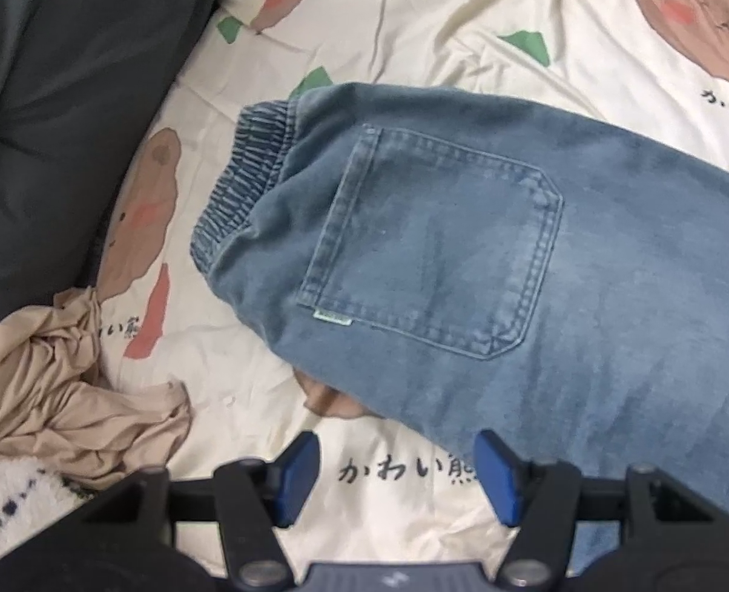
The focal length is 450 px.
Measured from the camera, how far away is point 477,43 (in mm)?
340

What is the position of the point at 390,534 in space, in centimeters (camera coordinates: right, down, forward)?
(1.5, 15.7, 26.6)

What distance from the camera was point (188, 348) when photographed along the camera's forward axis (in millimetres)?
359

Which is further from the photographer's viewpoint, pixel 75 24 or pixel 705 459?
pixel 75 24

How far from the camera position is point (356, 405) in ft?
0.960

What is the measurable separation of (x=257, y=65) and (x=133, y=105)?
145 millimetres

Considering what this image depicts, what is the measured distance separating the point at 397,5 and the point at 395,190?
214 mm

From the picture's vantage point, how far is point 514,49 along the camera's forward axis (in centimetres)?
32.9

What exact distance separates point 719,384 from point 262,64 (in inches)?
18.60

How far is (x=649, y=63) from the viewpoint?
0.960 feet

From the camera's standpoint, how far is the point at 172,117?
431 millimetres

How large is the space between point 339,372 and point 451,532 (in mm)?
128

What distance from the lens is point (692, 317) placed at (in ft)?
0.771

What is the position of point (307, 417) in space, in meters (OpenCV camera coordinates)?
(-0.040, 0.082, 0.296)

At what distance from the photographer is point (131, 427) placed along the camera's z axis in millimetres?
322

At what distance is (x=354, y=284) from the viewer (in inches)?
11.96

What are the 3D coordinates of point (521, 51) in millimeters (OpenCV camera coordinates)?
(129, -213, 327)

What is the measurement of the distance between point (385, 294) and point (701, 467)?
244 millimetres

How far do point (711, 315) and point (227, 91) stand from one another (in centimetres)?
46.3

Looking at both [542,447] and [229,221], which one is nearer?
[542,447]

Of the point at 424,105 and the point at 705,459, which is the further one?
the point at 424,105
